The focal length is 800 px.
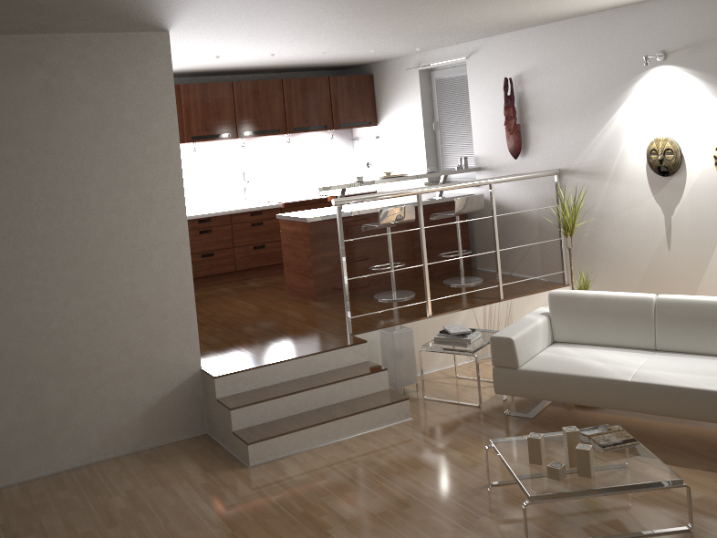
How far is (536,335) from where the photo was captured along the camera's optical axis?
5.63 meters

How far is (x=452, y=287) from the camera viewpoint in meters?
7.67

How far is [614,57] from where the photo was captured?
6.46 m

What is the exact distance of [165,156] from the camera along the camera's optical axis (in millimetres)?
5353

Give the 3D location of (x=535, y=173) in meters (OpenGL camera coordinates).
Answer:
(1.56, 0.84, -7.08)

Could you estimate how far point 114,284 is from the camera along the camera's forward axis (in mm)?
5280

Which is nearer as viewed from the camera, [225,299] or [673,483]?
[673,483]

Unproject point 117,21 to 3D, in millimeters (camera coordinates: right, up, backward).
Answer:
(-1464, 1494, -4636)

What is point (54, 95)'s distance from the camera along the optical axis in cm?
493

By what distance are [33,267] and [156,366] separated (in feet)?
3.51

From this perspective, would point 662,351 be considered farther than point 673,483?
Yes

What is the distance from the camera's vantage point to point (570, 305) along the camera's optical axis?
18.9ft

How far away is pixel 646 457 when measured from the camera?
167 inches

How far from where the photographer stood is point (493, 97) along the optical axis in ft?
25.5

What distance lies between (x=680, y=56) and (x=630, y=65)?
0.45 meters

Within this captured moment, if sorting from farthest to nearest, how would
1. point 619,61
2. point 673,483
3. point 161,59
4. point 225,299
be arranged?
point 225,299 > point 619,61 > point 161,59 > point 673,483

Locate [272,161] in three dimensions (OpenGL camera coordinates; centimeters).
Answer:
(-106, 131, -967)

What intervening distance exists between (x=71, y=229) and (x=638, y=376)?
3.63 meters

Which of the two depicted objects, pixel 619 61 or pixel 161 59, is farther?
pixel 619 61

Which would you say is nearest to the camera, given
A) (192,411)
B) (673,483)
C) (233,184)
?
(673,483)

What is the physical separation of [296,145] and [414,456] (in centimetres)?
553

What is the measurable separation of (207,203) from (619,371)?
17.7ft

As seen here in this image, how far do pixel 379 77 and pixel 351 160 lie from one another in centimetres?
124
